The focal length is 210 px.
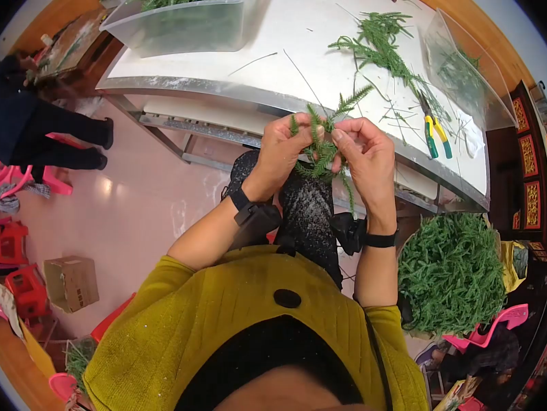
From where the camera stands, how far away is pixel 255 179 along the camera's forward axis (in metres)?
0.263

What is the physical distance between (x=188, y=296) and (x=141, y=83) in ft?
1.335

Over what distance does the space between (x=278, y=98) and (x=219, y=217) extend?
0.705 ft

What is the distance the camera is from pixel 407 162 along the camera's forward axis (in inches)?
12.94

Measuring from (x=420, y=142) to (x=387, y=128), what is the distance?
3.30 inches

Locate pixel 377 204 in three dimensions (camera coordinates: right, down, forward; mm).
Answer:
(120, -2, 221)

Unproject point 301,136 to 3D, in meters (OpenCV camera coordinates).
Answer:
(0.035, -0.087, 0.254)

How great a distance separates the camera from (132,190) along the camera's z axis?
39.24 inches

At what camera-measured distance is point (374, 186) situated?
0.709 feet

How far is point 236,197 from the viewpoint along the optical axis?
278mm

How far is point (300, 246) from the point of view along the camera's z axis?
1.522ft

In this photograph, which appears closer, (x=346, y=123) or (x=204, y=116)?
(x=346, y=123)

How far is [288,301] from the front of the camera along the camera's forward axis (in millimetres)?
250

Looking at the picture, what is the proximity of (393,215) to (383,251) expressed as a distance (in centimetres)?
5.8

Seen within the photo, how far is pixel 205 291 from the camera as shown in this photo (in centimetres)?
22.1

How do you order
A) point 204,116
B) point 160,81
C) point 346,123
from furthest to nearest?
point 204,116 > point 160,81 > point 346,123

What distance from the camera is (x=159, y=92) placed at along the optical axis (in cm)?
32.1

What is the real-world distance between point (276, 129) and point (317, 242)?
28.4 cm

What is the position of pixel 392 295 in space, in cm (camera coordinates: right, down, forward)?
(20.0, 14.9, 28.7)

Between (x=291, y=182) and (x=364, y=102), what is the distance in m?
0.254

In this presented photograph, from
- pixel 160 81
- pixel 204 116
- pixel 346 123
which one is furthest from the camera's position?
pixel 204 116
